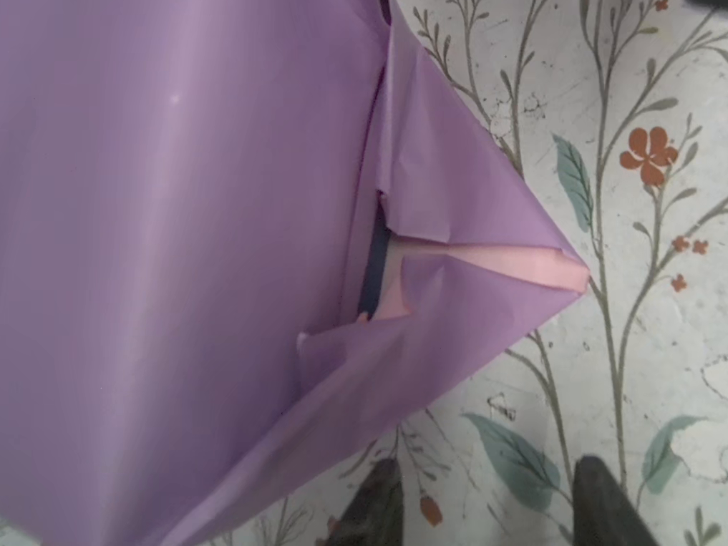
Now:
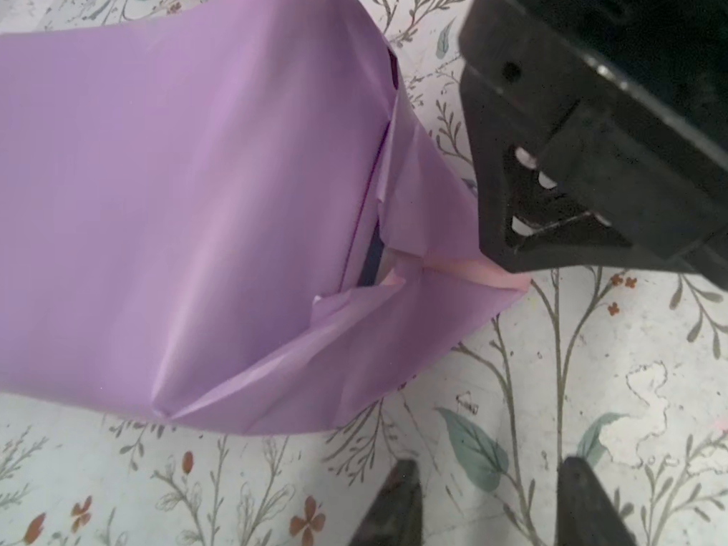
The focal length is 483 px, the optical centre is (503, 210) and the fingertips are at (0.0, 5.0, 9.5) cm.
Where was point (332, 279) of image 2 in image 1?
[324, 305]
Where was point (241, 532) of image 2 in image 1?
out of view
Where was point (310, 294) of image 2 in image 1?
[293, 333]
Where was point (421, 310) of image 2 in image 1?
[445, 318]
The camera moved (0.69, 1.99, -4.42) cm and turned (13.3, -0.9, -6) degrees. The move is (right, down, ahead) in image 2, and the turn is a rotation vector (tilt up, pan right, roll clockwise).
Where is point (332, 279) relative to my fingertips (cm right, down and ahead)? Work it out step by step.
Same point in image 1: (324, 305)
Lens distortion: small
With the camera's turn undone = (324, 305) rotated by (-13.3, 0.9, 6) degrees = (304, 407)
Shift in y = 407 − 279 = 128 px
Pixels from centre = 407 − 210 = 197 px
Depth = (focal length × move down − pixels from centre × move ahead) / shift = (483 × 1.99 − 197 × (-4.42)) / 128 = (961.17 − (-870.74)) / 128 = 1831.91 / 128 = 14.3 cm
Right of the camera ≈ -5.0 cm
Down from the camera ≈ 1.9 cm
From the fingertips = (right, down, depth) − fingertips = (-5.0, 1.9, 14.3) − (0.0, 5.0, 9.5) = (-5.0, -3.1, 4.8) cm
Is that point where the fingertips would close? no
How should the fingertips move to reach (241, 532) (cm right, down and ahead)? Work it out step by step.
Same point in image 1: out of view, so can't triangulate
Depth by eye ≈ 17.4 cm
Right of the camera ≈ -9.4 cm
Down from the camera ≈ 10.9 cm
From the fingertips = (right, down, depth) − fingertips = (-9.4, 10.9, 17.4) − (0.0, 5.0, 9.5) = (-9.4, 5.9, 7.9) cm
Is that point where the fingertips would close? no
